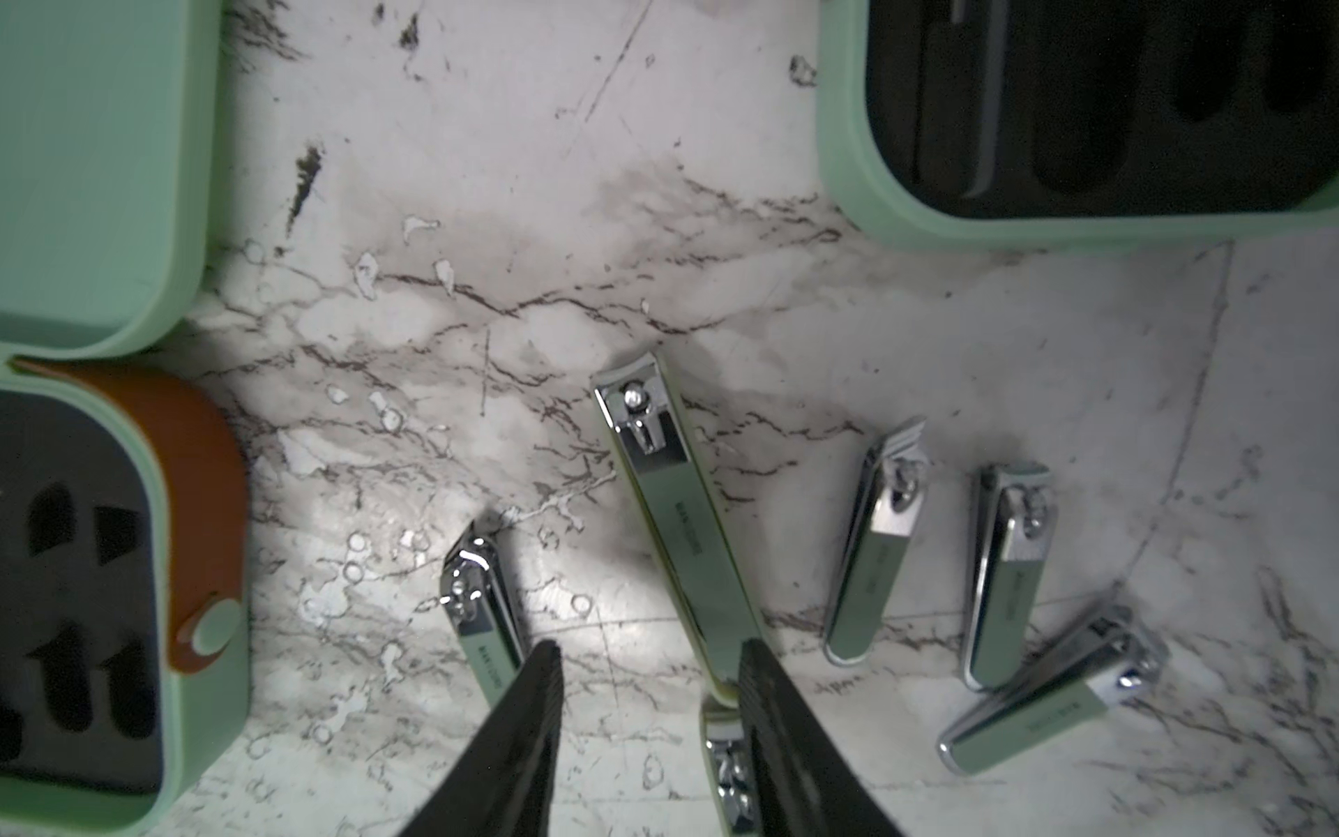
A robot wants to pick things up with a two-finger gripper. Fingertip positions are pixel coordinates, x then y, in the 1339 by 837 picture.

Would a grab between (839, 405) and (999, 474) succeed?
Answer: No

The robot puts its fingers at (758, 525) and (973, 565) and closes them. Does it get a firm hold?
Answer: No

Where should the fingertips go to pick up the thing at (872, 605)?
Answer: [[798, 528], [937, 550]]

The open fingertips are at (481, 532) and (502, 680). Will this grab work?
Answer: No

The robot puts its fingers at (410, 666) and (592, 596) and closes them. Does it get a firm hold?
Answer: Yes

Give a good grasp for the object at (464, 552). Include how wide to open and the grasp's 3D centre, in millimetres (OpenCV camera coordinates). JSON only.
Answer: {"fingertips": [[424, 623], [554, 578]], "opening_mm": 36, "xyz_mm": [-42, 46, 120]}

